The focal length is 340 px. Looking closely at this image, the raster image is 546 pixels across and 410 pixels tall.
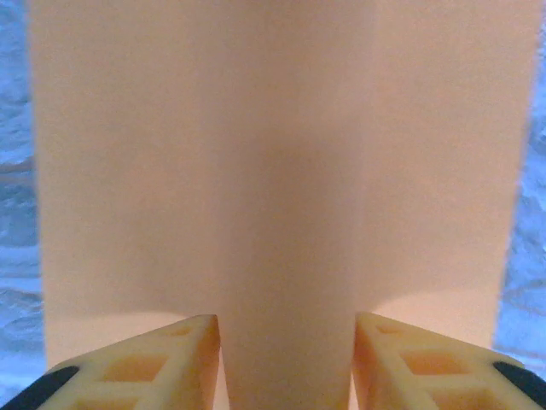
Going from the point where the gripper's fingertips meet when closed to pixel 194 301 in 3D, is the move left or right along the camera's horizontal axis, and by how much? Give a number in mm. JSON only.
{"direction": "left", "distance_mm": 26}

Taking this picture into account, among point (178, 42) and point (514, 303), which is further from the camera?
point (514, 303)

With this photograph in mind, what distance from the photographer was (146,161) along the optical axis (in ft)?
0.292

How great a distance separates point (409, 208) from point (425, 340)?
37mm

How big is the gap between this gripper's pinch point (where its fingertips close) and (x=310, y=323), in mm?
9

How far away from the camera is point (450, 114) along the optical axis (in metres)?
0.088

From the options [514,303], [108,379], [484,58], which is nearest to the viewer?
[108,379]

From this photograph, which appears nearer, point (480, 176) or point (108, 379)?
point (108, 379)

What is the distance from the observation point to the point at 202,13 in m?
0.080

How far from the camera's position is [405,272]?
0.102 metres

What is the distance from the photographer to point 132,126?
0.086 metres

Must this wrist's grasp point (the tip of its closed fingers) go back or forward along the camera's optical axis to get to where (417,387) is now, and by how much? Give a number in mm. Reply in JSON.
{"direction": "back", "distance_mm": 37}

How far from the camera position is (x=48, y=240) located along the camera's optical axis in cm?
9.5

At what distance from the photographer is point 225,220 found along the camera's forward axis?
9.4 centimetres

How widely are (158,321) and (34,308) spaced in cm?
3.7

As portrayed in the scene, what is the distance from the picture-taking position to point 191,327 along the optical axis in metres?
0.080

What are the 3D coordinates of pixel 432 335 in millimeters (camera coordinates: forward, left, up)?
(74, -34, -29)

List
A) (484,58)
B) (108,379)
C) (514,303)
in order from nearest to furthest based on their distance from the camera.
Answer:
(108,379), (484,58), (514,303)

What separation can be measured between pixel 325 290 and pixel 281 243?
0.059ft

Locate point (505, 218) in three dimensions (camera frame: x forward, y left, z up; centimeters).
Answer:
(9.8, -6.7, -0.4)

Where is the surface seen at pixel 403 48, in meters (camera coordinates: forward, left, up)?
(0.083, -0.032, 0.039)

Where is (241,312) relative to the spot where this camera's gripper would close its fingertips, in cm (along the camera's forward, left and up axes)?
(0.2, 1.2, 0.5)

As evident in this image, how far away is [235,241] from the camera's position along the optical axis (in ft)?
0.307

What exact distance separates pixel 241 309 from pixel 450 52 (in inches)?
3.45

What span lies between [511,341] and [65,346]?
14.7cm

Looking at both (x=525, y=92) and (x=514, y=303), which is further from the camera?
(x=514, y=303)

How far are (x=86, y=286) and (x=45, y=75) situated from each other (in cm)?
5.9
